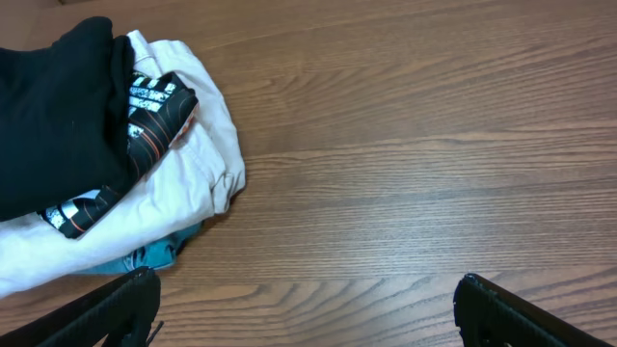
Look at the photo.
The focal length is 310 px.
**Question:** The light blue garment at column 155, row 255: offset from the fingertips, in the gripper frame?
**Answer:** 16.1 cm left, 14.9 cm down, 18.5 cm forward.

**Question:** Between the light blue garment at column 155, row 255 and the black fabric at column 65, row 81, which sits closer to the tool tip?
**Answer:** The light blue garment.

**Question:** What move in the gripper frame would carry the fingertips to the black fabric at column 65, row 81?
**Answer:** 23.6 cm left, 2.1 cm up, 23.7 cm forward.

